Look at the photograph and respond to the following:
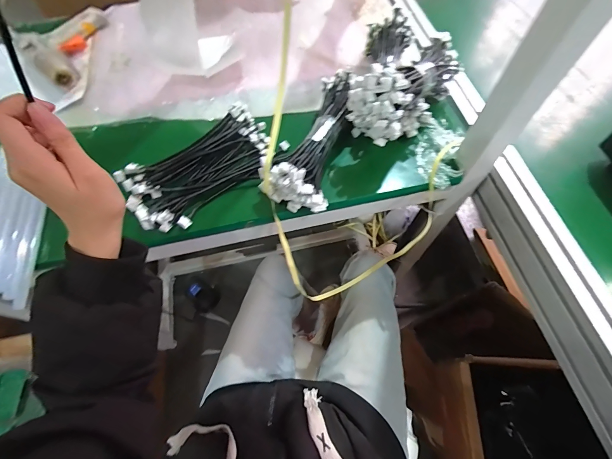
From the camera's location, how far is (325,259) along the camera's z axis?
1.236 m

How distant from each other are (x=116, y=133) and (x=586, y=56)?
1.054 meters

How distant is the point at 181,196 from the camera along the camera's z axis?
420mm

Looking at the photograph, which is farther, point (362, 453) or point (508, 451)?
point (508, 451)

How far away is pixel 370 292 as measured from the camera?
57.1 centimetres

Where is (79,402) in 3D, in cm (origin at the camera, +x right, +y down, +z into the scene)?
(-21.8, 16.7, 29.2)

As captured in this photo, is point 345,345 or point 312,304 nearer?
point 345,345

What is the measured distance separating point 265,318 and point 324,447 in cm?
22.5

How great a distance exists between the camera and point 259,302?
22.98 inches

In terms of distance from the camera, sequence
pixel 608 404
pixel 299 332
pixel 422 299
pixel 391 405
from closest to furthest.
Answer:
pixel 608 404, pixel 391 405, pixel 299 332, pixel 422 299

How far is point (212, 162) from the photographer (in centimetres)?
45.5

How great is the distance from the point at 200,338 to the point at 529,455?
3.010ft

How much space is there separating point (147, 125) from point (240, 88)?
0.165 metres

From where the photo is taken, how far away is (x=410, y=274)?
3.933ft

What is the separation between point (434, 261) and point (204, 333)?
877mm

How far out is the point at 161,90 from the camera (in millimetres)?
517

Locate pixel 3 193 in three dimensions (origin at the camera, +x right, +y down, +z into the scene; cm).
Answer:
(-41.8, -5.0, 42.0)

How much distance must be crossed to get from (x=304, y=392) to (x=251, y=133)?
1.338 feet

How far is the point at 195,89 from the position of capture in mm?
514

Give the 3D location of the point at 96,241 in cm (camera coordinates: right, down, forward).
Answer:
(-18.7, 1.1, 27.1)

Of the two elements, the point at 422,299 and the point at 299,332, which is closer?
the point at 299,332

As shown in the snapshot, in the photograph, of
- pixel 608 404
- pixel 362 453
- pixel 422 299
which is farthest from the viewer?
pixel 422 299

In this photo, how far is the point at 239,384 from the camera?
490mm
